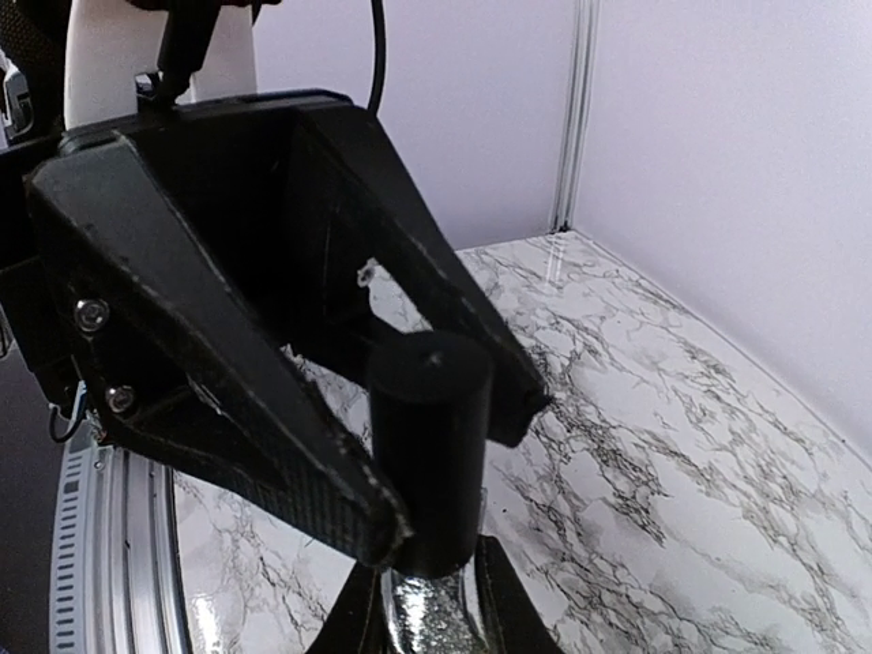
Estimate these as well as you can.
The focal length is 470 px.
1. How far does the black cap at <429, 450> lie from the point of view of this shot? I need it in inches. Round it. Just the number.
2
2. Would the black cap at <429, 450> go between two walls 1 inch apart? Return a boolean.
True
